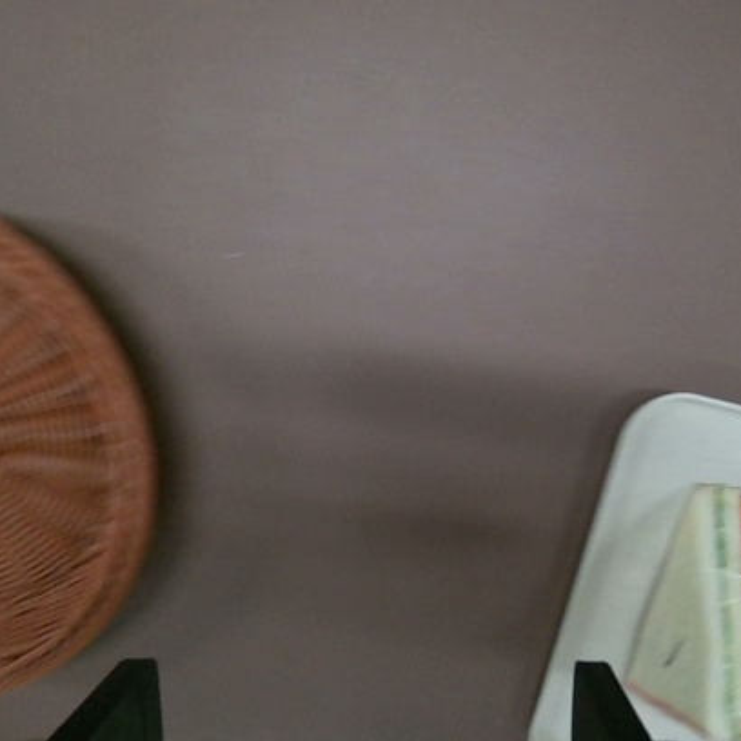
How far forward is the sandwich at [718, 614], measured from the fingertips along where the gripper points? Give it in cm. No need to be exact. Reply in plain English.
The fingertips would draw level with the sandwich at [718, 614] after a forward move of 19cm.
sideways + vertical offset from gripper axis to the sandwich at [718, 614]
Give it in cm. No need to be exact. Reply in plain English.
In the tool frame, pointing the fingers straight at the sandwich at [718, 614] calls for a shift of 17cm right and 7cm down.
